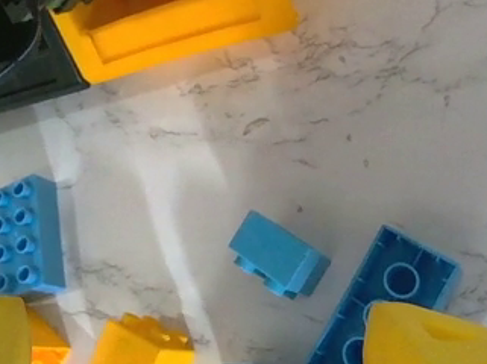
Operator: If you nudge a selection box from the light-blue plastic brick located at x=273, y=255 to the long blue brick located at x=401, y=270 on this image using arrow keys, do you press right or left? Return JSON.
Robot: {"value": "right"}
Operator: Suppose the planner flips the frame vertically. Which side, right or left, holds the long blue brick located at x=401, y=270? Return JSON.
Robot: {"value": "right"}
